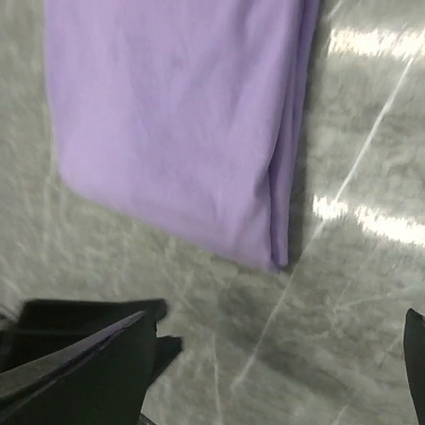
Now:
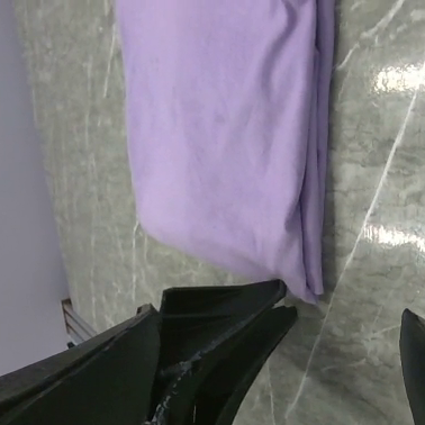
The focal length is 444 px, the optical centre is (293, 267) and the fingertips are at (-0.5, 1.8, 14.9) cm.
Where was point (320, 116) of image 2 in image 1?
[300, 71]
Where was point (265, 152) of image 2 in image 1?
[232, 106]
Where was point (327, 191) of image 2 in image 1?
[299, 155]
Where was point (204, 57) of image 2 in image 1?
out of view
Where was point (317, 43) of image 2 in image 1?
out of view
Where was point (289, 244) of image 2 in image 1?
[256, 212]
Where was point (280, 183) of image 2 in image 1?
[250, 144]
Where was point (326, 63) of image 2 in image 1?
[311, 11]
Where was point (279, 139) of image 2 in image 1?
[251, 94]
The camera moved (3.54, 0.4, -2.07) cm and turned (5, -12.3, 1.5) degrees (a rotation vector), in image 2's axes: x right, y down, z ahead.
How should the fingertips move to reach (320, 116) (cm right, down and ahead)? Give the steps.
Same point in image 1: (300, 71)
Lens distortion: small
Corrected for the turn = (300, 71) rotated by (-5, 12.3, -1.5) degrees = (391, 110)
Parallax in x = 391 - 320 = 71 px
Pixels from centre = 391 - 293 = 98 px
Depth = (focal length * move right - pixels from centre * move ahead) / parallax = (444 * 3.54 - 98 * (-2.07)) / 71 = (1571.76 - (-202.86)) / 71 = 1774.62 / 71 = 25.0 cm
Right of the camera = (x - centre x) * depth / focal length = (320 - 293) * 25.0 / 444 = 1.5 cm
Down from the camera = (y - centre y) * depth / focal length = (116 - 267) * 25.0 / 444 = -8.5 cm
From the fingertips = (right, down, depth) - fingertips = (1.5, -8.5, 25.0) - (-0.5, 1.8, 14.9) = (2.0, -10.3, 10.1) cm
Between the fingers? no
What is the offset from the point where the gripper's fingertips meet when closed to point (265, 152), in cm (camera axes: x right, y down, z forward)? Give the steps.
Same point in image 1: (232, 106)
Lens distortion: small
Corrected for the turn = (232, 106) rotated by (-5, 12.3, -1.5) degrees = (325, 150)
Parallax in x = 325 - 265 = 60 px
Pixels from centre = 325 - 293 = 32 px
Depth = (focal length * move right - pixels from centre * move ahead) / parallax = (444 * 3.54 - 32 * (-2.07)) / 60 = (1571.76 - (-66.24)) / 60 = 1638 / 60 = 27.3 cm
Right of the camera = (x - centre x) * depth / focal length = (265 - 293) * 27.3 / 444 = -1.7 cm
Down from the camera = (y - centre y) * depth / focal length = (152 - 267) * 27.3 / 444 = -7.1 cm
From the fingertips = (right, down, depth) - fingertips = (-1.7, -7.1, 27.3) - (-0.5, 1.8, 14.9) = (-1.2, -8.9, 12.4) cm
Between the fingers? no
